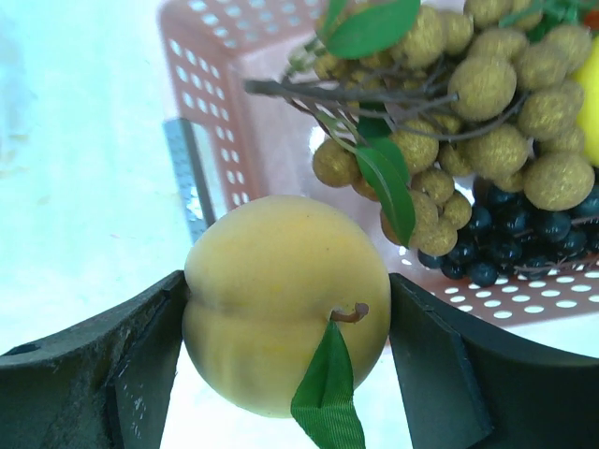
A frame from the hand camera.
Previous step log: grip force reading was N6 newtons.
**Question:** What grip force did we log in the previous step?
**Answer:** The logged grip force was N6 newtons.

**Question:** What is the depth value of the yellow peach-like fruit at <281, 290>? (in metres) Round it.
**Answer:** Approximately 0.10 m

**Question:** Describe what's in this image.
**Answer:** A gripper holds a yellow peach-like fruit with a green leaf, near a pink basket containing a bunch of round brown fruit and some dark berries or grapes.

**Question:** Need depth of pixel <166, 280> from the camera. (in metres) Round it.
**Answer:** Approximately 0.13 m

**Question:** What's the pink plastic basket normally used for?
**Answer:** Holding or carrying items

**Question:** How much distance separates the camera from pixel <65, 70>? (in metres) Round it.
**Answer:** Approximately 0.29 m

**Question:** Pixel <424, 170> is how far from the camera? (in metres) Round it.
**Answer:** Approximately 0.19 m

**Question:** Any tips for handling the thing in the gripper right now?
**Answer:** Hold it gently around its sides and avoid tugging on the leaf.

